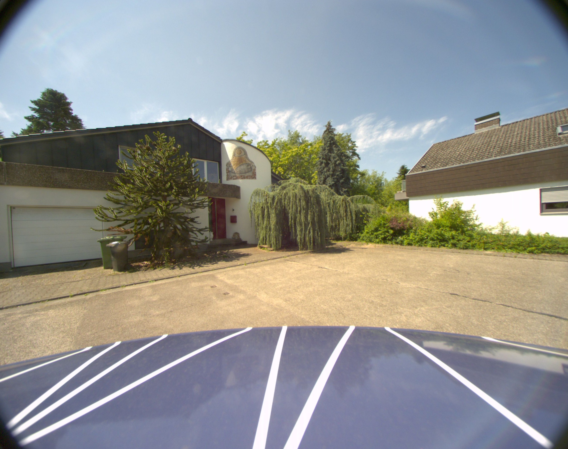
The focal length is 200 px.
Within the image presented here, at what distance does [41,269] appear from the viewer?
712cm

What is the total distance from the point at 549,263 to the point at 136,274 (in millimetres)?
12525

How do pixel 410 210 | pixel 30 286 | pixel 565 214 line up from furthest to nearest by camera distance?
1. pixel 410 210
2. pixel 565 214
3. pixel 30 286

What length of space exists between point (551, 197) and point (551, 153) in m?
1.87

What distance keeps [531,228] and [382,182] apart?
52.3 metres

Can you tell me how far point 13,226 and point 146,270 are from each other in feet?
15.4

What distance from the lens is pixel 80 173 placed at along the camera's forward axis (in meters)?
7.55

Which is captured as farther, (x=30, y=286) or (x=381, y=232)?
(x=381, y=232)

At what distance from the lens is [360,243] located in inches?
433

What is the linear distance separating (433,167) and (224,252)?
13045 millimetres

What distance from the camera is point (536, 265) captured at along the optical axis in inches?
218

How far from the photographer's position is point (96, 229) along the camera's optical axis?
314 inches

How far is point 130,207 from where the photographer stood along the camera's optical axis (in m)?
7.08

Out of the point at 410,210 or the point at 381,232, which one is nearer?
the point at 381,232

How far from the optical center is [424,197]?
12.2 metres

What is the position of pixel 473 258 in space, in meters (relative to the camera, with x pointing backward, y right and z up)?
(-6.71, 6.33, -1.06)

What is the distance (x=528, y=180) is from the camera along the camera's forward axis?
899 cm

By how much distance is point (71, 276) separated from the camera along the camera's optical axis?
21.2 feet

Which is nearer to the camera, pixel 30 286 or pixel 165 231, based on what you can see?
pixel 30 286

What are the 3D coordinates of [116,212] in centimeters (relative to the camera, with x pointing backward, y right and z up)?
(-683, -579, 48)

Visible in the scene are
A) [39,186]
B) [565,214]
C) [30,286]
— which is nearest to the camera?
[30,286]

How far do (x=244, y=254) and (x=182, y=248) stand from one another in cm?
265

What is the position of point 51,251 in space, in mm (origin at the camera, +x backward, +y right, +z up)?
(-7258, -8487, -887)
